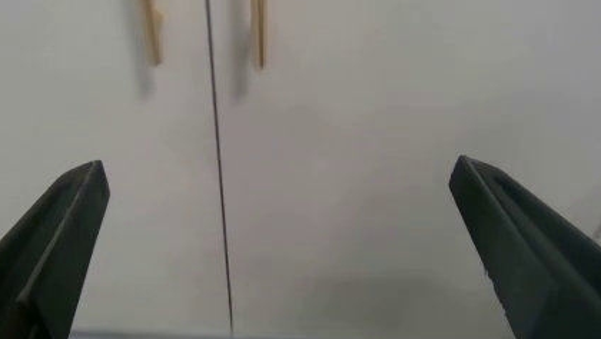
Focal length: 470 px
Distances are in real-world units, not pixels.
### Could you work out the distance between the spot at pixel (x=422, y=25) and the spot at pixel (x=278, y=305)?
40.7cm.

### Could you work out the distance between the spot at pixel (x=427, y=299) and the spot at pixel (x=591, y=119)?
29.9cm.

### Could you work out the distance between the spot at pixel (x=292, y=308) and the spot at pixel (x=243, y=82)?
35.8cm.

